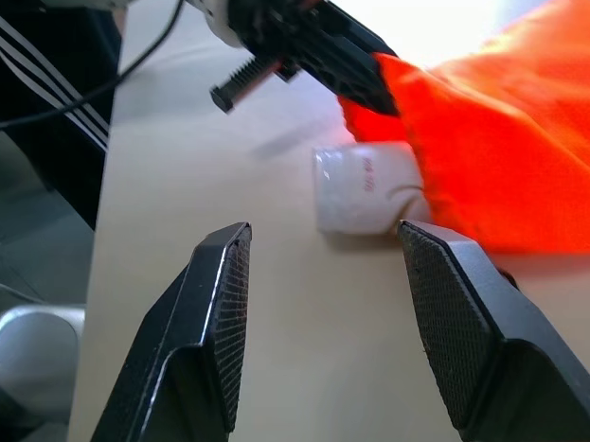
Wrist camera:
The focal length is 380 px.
> What's the distance from my viewpoint to pixel (457,294) in centimeters?
6.8 cm
> How far into the scene is the cap at (362,188), counting from the camera in centimeters?
17.3 cm
> How far back from the lens is pixel (453,116) in centimeters?
16.0 cm
> How far into the scene is pixel (379,294), counting from the camera in centimeters?
15.7 cm
> What's the distance between pixel (453,116) and the cap at (362,188) in centimeters?
4.9 cm
